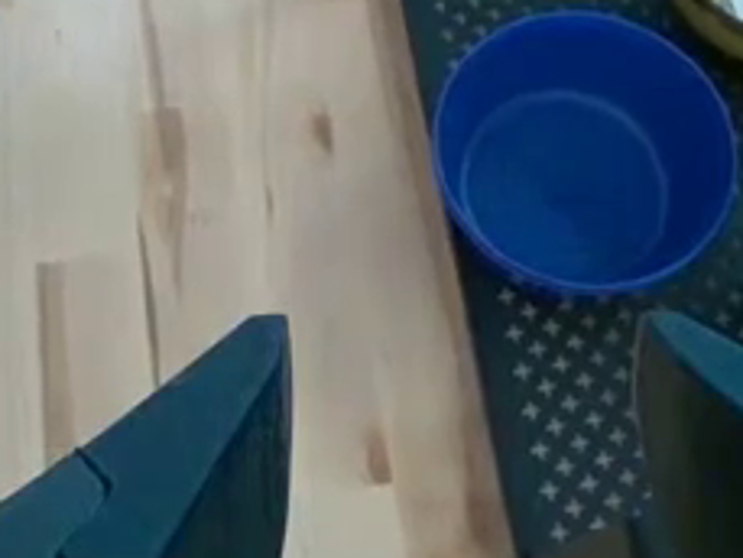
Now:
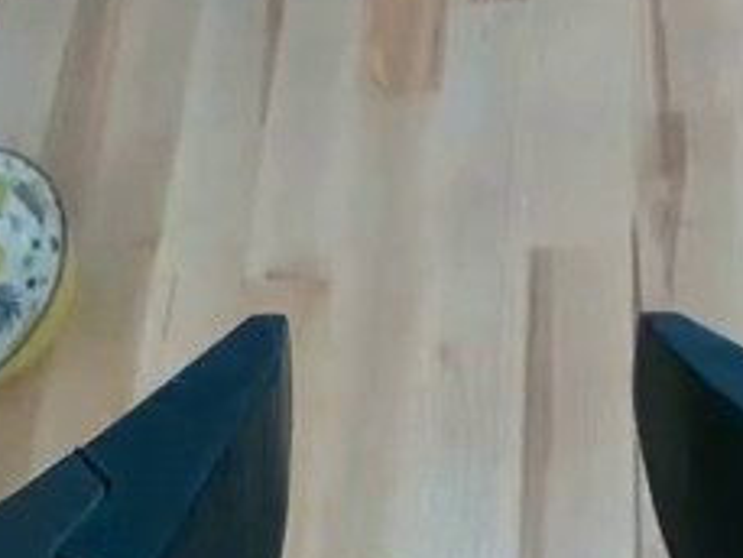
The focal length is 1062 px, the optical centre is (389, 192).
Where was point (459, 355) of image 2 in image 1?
out of view
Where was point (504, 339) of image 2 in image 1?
[17, 361]
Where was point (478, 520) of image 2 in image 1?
hidden
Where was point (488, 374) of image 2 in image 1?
[2, 401]
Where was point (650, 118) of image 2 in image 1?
[148, 118]
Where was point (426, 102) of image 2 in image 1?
out of view
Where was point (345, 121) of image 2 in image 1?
out of view
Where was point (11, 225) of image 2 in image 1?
out of view
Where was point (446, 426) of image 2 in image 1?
out of view
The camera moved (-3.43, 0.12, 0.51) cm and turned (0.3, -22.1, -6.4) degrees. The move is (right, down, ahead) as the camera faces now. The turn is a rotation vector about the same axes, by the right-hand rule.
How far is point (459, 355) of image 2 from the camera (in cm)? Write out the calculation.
Same point in image 1: out of view, so can't triangulate
Estimated depth ≈ 44.5 cm
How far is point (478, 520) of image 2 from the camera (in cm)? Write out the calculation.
Same point in image 1: hidden, so can't triangulate
Estimated depth ≈ 41.4 cm
